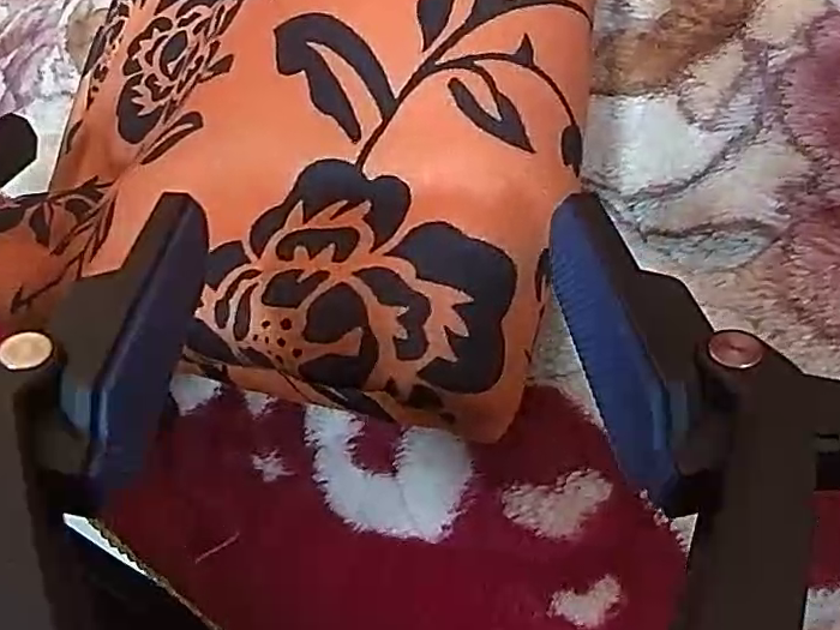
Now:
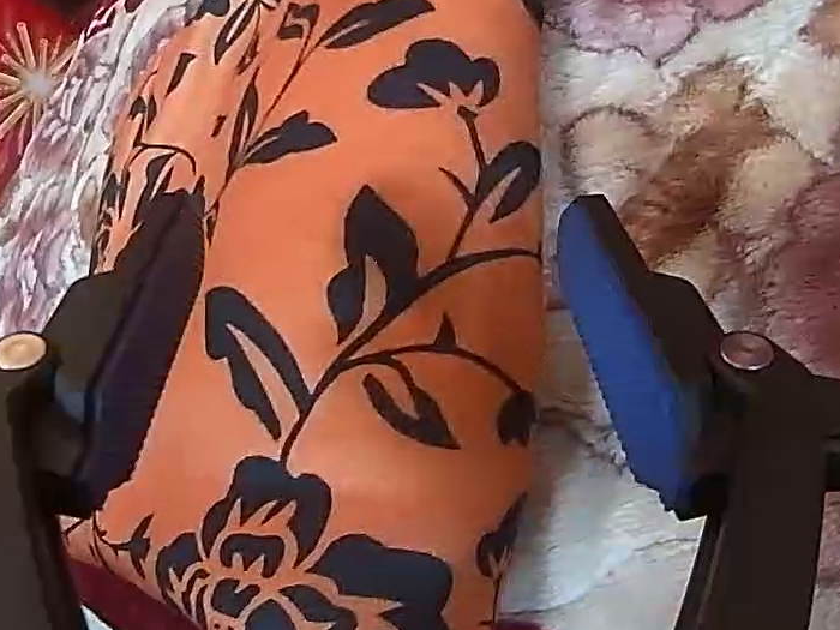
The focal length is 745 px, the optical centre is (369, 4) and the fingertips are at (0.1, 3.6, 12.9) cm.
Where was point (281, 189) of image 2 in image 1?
out of view
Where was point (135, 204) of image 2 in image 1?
out of view
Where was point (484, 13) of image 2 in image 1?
out of view
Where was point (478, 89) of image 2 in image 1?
out of view
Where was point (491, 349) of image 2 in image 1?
[560, 77]
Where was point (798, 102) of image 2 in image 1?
out of view
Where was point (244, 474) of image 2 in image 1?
[309, 179]
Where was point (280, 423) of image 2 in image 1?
[360, 127]
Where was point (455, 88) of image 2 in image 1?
out of view
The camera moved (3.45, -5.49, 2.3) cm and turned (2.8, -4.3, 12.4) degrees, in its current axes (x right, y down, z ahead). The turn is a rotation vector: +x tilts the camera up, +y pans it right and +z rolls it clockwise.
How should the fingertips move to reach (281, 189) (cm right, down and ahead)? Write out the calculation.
Same point in image 1: out of view, so can't triangulate
Depth by eye ≈ 17.4 cm
Right of the camera = (x − centre x) × depth ÷ focal length = (281 − 369) × 17.4 ÷ 745 = -2.1 cm
Down from the camera = (y − centre y) × depth ÷ focal length = (189 − 4) × 17.4 ÷ 745 = 4.3 cm
From the fingertips = (right, down, depth) − fingertips = (-2.1, 4.3, 17.4) − (0.1, 3.6, 12.9) = (-2.2, 0.7, 4.5) cm
Would the fingertips close on that exact spot? no
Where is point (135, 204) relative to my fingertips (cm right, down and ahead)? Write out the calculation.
Same point in image 1: out of view, so can't triangulate
Depth by eye ≈ 29.3 cm
Right of the camera ≈ -9.8 cm
Down from the camera ≈ 8.4 cm
From the fingertips = (right, down, depth) − fingertips = (-9.8, 8.4, 29.3) − (0.1, 3.6, 12.9) = (-9.9, 4.8, 16.4) cm
Would the fingertips close on that exact spot? no
